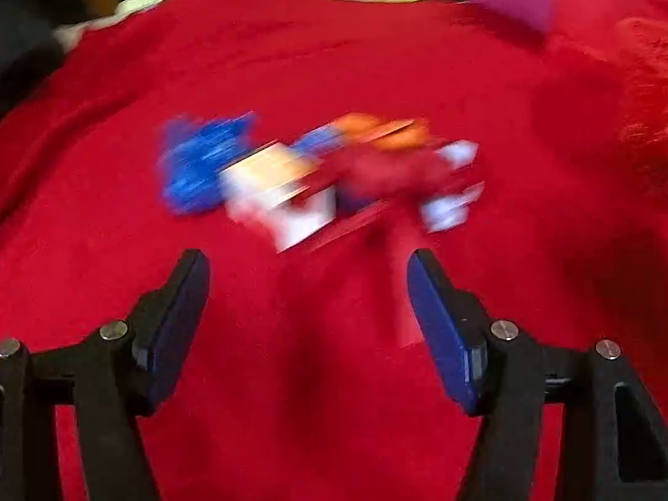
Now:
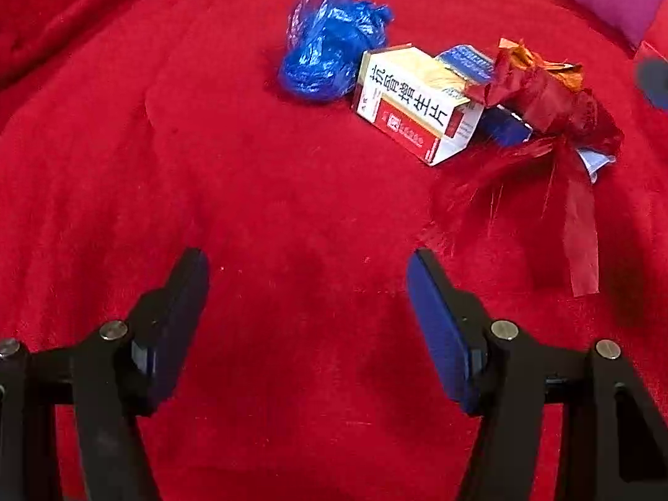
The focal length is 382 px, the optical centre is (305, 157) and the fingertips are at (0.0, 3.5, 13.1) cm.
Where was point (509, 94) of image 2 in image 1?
[336, 174]
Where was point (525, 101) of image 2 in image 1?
[350, 177]
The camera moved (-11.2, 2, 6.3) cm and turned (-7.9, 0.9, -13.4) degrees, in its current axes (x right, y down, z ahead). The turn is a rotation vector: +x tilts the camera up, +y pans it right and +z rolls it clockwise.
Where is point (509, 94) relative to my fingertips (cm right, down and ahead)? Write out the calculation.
Match in image 1: (336, 174)
Lens distortion: too large to triangulate
Estimated depth: about 20.9 cm
Right of the camera: about 12.6 cm
Down from the camera: about -3.9 cm
From the fingertips = (right, down, depth) - fingertips = (12.6, -3.9, 20.9) - (0.0, 3.5, 13.1) = (12.6, -7.4, 7.8) cm
Would closing now pinch that exact spot? no
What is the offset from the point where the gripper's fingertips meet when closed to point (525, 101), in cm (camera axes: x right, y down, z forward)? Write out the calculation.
Match in image 1: (350, 177)
Lens distortion: too large to triangulate
Estimated depth: about 20.5 cm
Right of the camera: about 13.6 cm
Down from the camera: about -3.4 cm
From the fingertips = (right, down, depth) - fingertips = (13.6, -3.4, 20.5) - (0.0, 3.5, 13.1) = (13.6, -6.9, 7.4) cm
Would closing now pinch that exact spot? no
